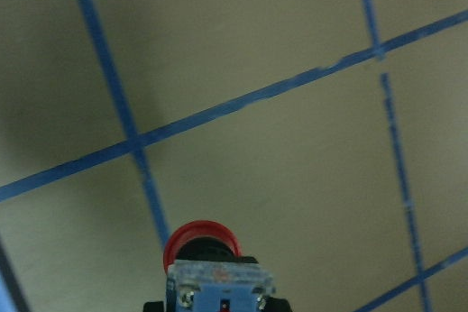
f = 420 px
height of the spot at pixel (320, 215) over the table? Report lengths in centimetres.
about 0.0 cm
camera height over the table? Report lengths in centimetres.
about 32.6 cm
